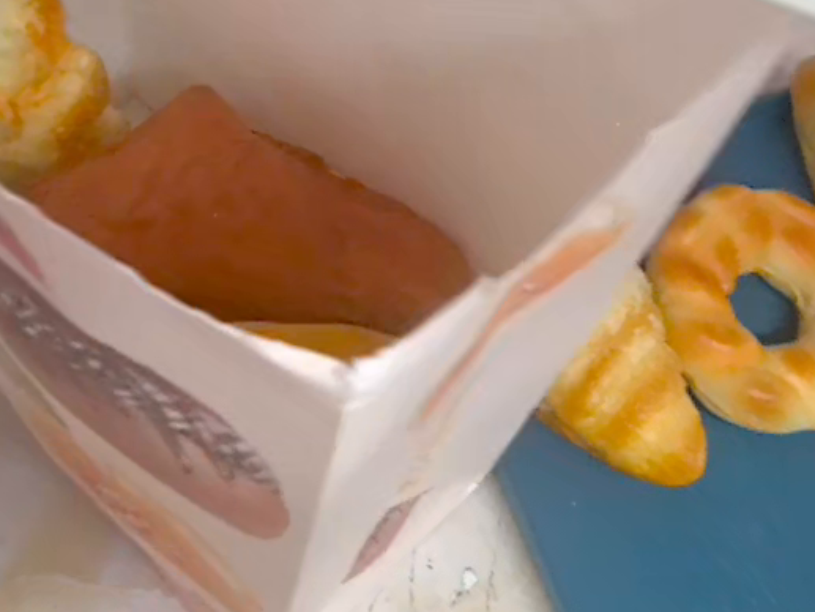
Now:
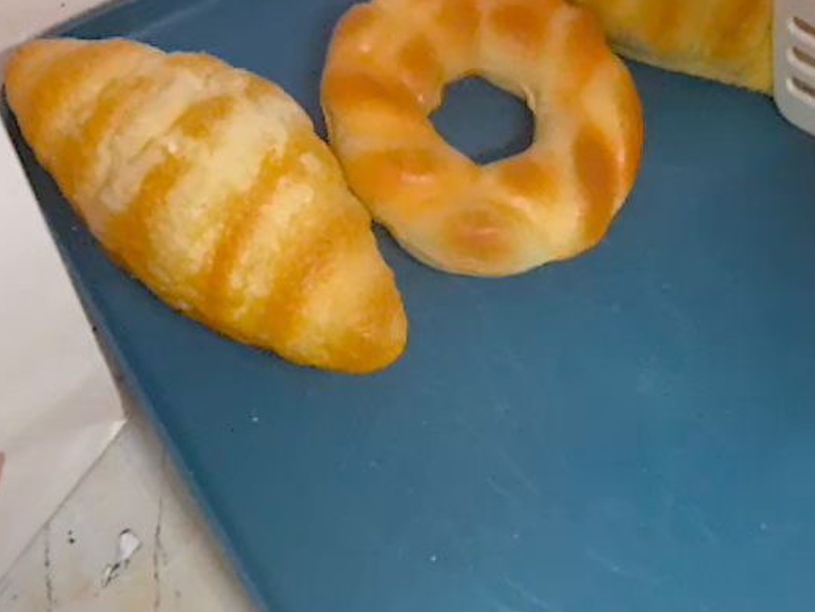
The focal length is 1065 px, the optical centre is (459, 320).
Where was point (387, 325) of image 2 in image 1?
[696, 454]
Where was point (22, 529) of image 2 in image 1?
[401, 548]
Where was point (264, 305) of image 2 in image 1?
[609, 419]
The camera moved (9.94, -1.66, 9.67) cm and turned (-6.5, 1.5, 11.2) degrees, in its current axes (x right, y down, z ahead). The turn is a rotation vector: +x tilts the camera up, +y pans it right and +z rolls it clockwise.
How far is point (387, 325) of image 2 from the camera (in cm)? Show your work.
Match in image 1: (696, 454)
Lens distortion: small, but non-square pixels can throw off triangulation
Estimated depth ≈ 30.0 cm
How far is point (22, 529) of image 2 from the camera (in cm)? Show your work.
Match in image 1: (401, 548)
Lens distortion: small, but non-square pixels can throw off triangulation
Estimated depth ≈ 28.2 cm
